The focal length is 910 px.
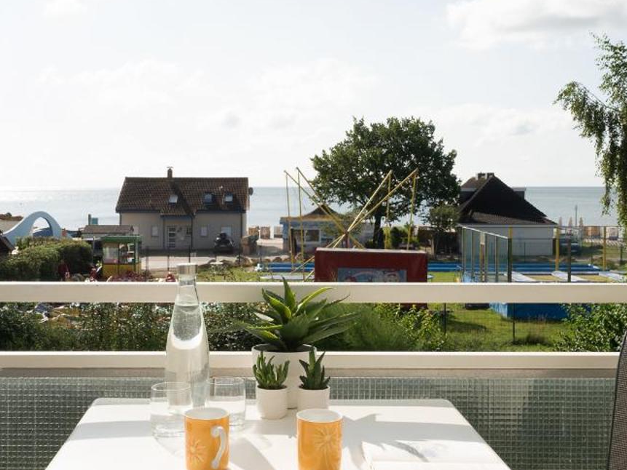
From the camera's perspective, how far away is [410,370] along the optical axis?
7.65 feet

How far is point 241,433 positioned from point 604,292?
1.07 meters

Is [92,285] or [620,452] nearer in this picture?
[620,452]

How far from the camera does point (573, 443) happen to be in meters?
2.42

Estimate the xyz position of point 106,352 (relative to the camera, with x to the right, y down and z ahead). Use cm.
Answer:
(-53, 30, 232)

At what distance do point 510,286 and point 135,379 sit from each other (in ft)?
3.16

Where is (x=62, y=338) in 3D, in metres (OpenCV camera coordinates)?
(-1.17, 0.48, 4.18)

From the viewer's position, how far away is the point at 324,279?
4.86 metres

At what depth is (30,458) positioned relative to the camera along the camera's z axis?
2305mm

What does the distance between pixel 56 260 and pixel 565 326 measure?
13610 mm

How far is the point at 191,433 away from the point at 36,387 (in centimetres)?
97

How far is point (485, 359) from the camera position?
2.36 metres

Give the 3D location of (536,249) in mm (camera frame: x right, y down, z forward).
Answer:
(8877, 564, 37274)

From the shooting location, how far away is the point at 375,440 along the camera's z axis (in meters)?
1.70

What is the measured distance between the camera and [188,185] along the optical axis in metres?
41.6

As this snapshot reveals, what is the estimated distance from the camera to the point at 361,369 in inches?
91.5

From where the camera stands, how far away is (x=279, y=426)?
177 cm

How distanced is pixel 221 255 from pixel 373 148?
9677 millimetres

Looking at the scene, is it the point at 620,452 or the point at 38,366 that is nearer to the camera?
the point at 620,452

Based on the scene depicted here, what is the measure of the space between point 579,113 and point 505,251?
44.4ft
